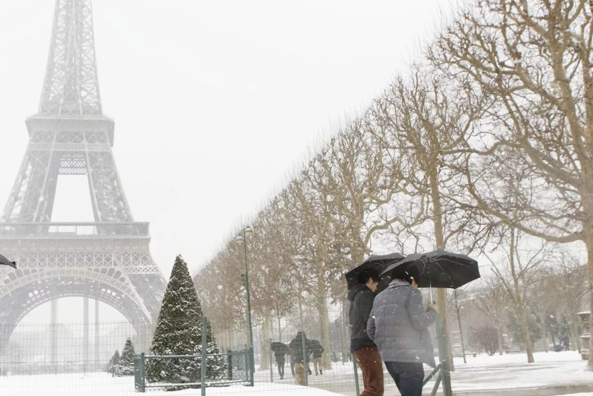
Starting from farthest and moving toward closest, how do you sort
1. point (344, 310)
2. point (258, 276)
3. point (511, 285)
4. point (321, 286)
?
point (511, 285) → point (258, 276) → point (321, 286) → point (344, 310)

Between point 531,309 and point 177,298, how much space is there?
3724cm

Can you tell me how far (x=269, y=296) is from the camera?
1207 inches

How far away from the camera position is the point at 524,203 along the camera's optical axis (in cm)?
1601

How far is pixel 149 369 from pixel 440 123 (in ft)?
36.0

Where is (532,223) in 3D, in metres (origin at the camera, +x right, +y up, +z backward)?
(6.99, -0.77, -20.78)

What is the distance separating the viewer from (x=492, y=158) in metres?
19.0

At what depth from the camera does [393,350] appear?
5.40 metres

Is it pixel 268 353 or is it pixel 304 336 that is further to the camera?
pixel 268 353

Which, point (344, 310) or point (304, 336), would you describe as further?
point (344, 310)

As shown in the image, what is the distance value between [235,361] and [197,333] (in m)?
5.19

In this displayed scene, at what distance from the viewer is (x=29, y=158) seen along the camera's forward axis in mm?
54351

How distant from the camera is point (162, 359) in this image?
56.6 ft

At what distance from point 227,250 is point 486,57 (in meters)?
22.9

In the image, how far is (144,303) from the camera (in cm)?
4779

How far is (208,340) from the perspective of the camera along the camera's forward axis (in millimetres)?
18237

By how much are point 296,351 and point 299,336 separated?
38cm

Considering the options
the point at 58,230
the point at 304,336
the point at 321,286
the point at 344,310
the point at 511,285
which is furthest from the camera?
the point at 58,230

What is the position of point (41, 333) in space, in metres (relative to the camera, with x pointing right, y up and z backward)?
(-6.88, -3.64, -17.40)

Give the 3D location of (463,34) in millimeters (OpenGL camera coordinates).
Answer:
(4027, 3970, -16822)

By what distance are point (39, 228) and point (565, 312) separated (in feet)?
134

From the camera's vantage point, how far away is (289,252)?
94.7ft
